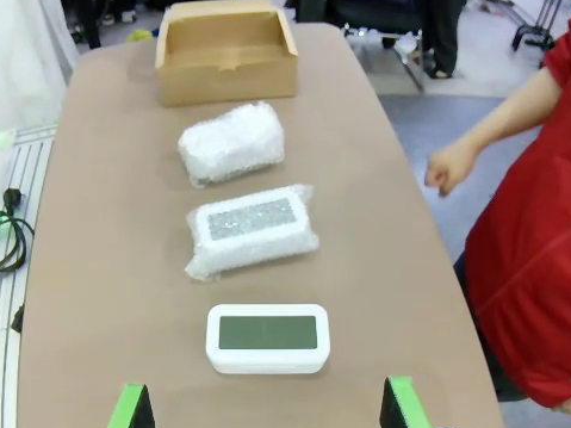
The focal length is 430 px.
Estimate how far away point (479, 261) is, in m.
0.69
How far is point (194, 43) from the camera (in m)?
0.81
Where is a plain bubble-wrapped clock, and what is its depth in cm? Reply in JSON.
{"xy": [233, 141], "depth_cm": 60.6}
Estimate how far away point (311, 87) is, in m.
0.77
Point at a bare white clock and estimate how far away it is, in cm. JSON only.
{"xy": [268, 337], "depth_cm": 47.3}
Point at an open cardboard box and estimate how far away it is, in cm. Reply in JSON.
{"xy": [225, 51], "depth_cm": 82.3}
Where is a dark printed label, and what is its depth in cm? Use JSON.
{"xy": [249, 229], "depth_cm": 53.5}
